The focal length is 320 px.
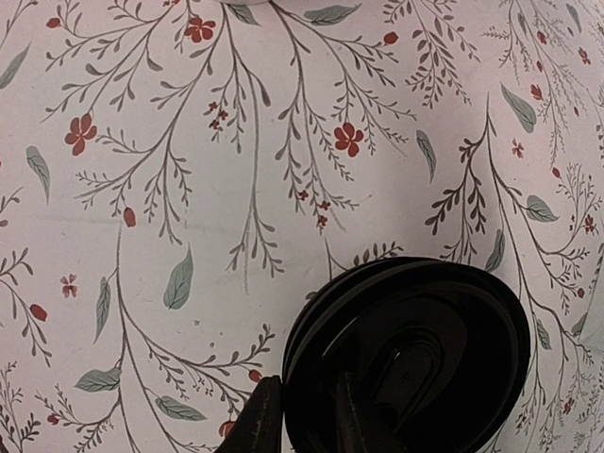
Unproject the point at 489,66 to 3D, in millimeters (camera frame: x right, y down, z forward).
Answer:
(108, -92, 150)

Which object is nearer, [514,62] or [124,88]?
[124,88]

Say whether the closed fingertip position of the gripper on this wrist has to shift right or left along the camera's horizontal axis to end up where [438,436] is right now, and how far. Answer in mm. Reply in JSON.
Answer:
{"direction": "right", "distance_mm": 53}

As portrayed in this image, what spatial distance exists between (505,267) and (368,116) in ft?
0.350

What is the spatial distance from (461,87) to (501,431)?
20.9 centimetres

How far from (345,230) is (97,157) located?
0.115 metres

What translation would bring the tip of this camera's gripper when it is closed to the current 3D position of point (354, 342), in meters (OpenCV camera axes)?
(0.016, -0.013, 0.008)

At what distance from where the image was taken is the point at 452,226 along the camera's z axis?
143mm

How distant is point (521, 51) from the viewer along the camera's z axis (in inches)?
6.11

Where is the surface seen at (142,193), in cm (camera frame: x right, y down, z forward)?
(-6.8, -1.3, 12.3)

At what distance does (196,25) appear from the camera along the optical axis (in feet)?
0.418

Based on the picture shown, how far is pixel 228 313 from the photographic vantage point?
0.128 m

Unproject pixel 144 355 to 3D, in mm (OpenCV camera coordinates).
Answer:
(-70, 58, 122)

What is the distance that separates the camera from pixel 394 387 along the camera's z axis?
0.107 meters

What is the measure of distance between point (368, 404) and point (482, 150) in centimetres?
13.6

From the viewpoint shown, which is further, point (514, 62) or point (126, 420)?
point (514, 62)

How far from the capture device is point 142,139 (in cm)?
12.4

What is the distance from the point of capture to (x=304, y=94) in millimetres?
134

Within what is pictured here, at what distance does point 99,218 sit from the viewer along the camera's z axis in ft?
0.394

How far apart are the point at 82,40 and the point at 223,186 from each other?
11.3 cm

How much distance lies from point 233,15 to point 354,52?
0.201 ft

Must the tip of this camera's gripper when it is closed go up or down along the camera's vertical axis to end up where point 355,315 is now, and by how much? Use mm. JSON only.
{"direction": "up", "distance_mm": 24}

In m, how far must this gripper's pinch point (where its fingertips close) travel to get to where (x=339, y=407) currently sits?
0.023

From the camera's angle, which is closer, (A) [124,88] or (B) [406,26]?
(A) [124,88]

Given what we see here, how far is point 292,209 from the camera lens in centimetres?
13.2
